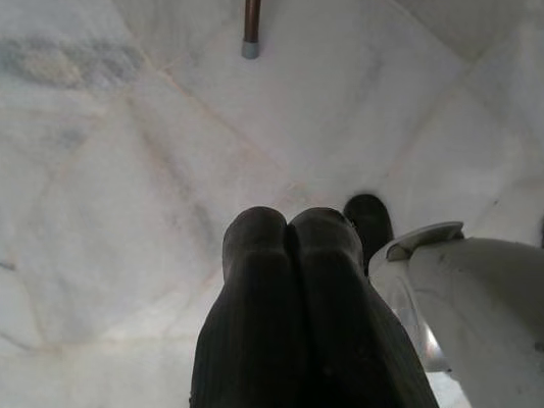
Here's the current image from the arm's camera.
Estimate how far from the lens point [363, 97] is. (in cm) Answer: Estimated at 61.0 centimeters.
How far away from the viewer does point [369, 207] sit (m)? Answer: The camera is 0.608 meters from point [369, 207].
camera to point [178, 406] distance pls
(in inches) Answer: Maybe 26.3 inches.
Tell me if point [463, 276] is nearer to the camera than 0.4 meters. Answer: yes
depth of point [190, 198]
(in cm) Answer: 63.9 centimeters.
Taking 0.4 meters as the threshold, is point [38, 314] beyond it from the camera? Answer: yes
